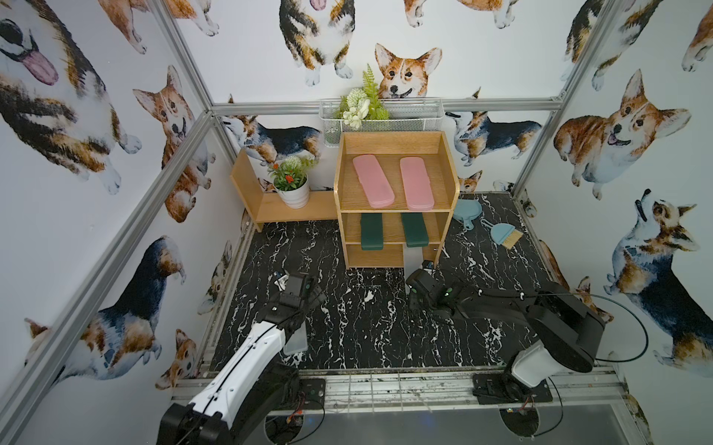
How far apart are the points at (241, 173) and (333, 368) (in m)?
0.669
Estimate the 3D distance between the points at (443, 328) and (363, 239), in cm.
37.7
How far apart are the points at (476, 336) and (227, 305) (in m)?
0.818
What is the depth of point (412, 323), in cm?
88.4
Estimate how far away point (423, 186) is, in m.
0.792
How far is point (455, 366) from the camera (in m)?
0.807
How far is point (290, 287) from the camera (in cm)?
64.8
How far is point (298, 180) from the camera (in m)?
1.006
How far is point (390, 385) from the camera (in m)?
0.772
